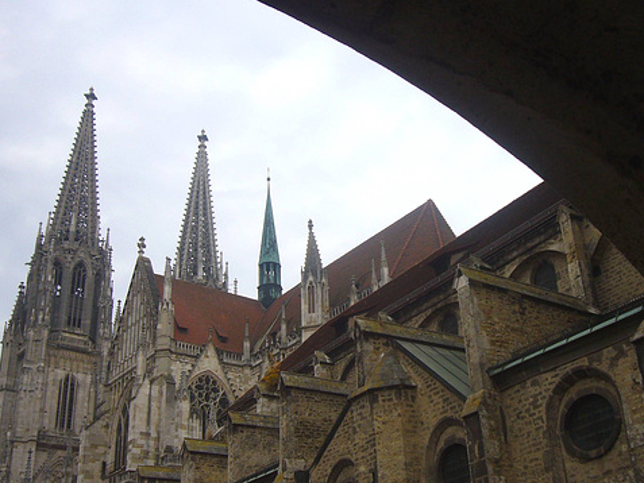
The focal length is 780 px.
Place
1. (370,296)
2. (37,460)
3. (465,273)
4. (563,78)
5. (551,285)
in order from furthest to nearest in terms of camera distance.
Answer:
(37,460) → (370,296) → (551,285) → (465,273) → (563,78)

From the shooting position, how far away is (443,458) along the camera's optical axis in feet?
47.3

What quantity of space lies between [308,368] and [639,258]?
24441 millimetres

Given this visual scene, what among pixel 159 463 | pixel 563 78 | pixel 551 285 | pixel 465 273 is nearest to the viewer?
pixel 563 78

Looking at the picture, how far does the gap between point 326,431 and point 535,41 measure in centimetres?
1783

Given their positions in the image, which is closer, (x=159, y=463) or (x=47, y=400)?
(x=159, y=463)

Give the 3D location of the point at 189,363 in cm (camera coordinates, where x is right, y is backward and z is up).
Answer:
(-709, -4191, -656)

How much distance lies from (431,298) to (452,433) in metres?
7.63

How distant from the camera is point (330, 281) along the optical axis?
42.2m

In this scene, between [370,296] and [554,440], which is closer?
[554,440]

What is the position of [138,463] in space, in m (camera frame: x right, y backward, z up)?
(-8.83, -37.64, -10.70)

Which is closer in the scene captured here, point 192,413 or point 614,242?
point 614,242

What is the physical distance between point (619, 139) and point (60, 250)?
223 feet

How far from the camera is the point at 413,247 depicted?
115ft

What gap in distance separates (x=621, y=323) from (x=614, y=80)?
10.6 meters

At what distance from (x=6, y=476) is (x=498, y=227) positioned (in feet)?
152

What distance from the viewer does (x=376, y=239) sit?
133 feet

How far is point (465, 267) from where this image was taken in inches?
579

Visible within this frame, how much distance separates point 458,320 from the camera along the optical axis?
20.7 m

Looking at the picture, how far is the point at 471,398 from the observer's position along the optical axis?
13.5 metres

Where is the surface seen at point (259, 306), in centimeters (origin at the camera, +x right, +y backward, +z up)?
(-433, -5443, -458)

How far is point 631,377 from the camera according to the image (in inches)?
450

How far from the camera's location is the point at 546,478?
40.5ft
